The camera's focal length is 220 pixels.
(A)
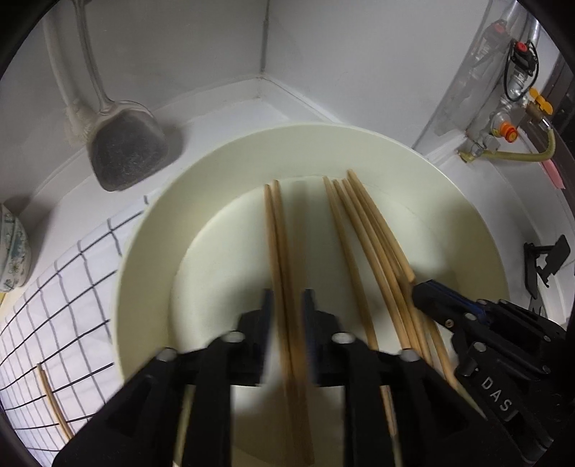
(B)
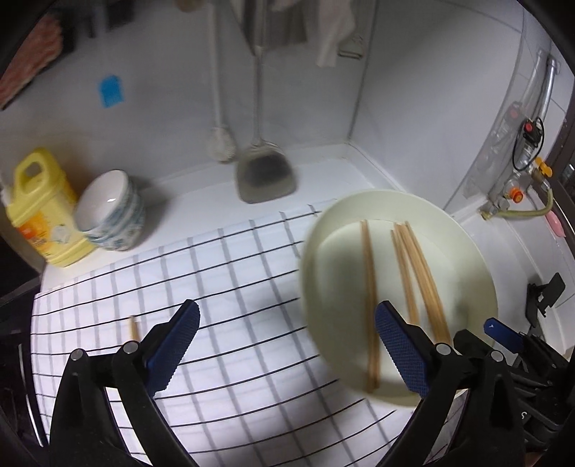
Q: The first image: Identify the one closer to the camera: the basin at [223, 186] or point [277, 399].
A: Point [277, 399]
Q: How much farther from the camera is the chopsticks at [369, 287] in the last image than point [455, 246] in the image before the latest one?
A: 8.7 centimetres
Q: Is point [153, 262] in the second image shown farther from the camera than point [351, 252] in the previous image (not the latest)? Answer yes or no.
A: Yes
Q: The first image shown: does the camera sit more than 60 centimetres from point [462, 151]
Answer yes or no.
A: No
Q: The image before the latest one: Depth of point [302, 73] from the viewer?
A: 22.9 centimetres
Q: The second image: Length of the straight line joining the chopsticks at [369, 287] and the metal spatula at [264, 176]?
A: 22.2 centimetres
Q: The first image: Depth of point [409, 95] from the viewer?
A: 14.4 centimetres
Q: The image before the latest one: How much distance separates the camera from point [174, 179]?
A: 12.2 centimetres
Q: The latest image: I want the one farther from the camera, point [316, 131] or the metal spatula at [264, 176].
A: Point [316, 131]
